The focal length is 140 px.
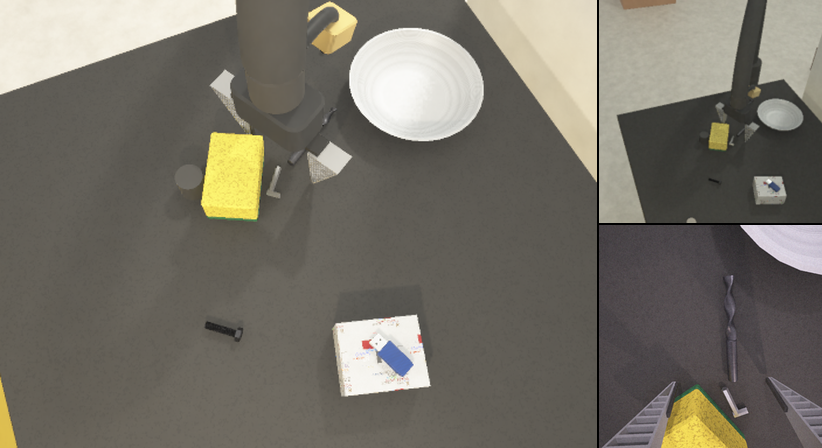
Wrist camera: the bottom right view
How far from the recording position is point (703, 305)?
116mm

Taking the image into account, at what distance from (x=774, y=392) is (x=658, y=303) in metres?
0.118

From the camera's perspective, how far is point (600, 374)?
0.133 meters

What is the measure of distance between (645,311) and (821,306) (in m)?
0.145

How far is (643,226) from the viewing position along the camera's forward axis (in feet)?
0.323

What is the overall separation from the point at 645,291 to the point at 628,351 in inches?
2.22

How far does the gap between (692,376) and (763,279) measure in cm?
10.5

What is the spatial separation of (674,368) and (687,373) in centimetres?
1.4

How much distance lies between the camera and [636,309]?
11.5 centimetres

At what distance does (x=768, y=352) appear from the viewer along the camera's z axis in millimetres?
129

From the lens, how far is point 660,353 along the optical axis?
128 mm

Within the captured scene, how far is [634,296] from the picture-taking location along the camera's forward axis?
0.112 m

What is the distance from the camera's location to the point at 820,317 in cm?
12.1

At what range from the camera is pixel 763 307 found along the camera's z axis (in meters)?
0.117

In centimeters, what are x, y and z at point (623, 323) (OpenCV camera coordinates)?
(-7.4, -1.1, 11.9)

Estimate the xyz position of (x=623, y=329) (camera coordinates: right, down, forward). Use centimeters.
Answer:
(-7.5, -0.6, 12.0)

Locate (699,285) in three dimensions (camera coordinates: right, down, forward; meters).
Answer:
(-0.009, -0.040, 0.111)
